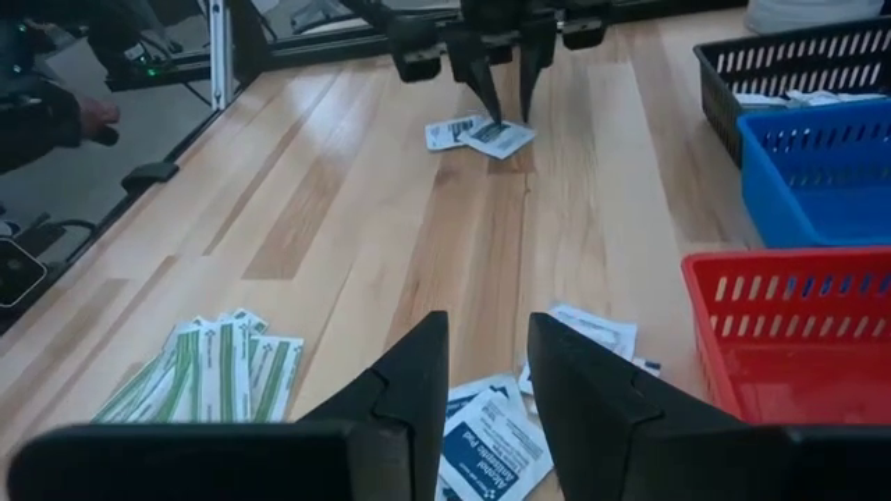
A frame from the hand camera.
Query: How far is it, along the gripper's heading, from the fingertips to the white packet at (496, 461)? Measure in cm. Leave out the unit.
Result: 6.4
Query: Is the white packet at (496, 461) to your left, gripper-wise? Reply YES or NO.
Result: NO.
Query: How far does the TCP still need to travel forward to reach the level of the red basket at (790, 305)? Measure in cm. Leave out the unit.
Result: 8.7
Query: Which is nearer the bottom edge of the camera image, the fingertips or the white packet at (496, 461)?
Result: The white packet at (496, 461).
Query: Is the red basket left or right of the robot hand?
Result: right
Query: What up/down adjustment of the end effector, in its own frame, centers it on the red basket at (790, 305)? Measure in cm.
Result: down by 3.9
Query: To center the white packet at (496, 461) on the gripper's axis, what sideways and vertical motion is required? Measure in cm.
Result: right by 1.2, down by 10.8
